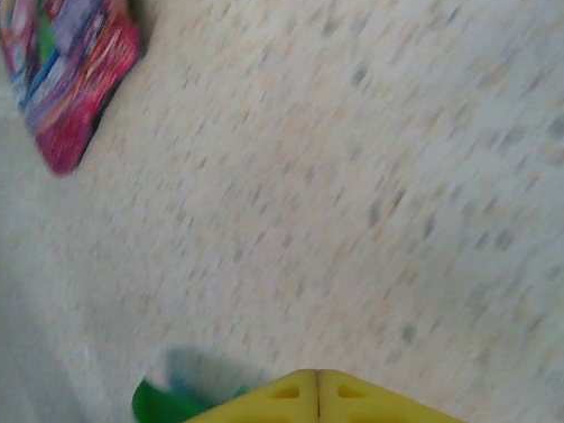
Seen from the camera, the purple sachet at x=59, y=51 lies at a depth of 20 centimeters.
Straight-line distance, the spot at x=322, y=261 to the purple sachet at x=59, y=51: 16 centimeters.
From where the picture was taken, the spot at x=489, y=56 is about 9 centimeters away.
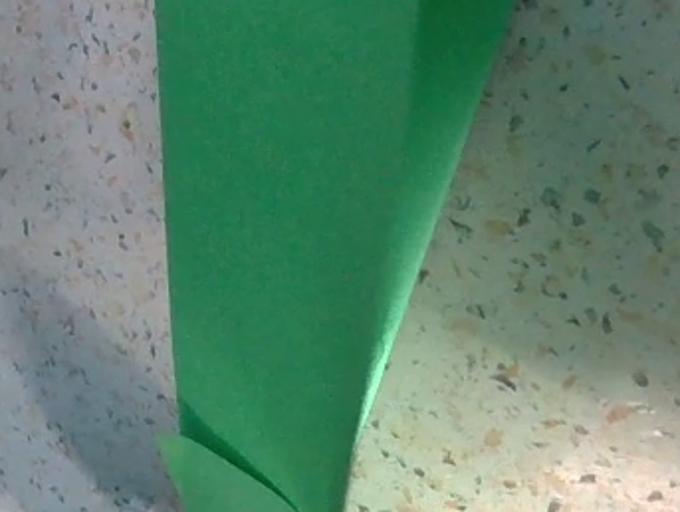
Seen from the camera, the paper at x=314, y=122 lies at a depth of 13 centimeters.
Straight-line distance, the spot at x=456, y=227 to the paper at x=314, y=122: 3 centimeters.
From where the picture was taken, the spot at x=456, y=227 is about 12 centimeters away.
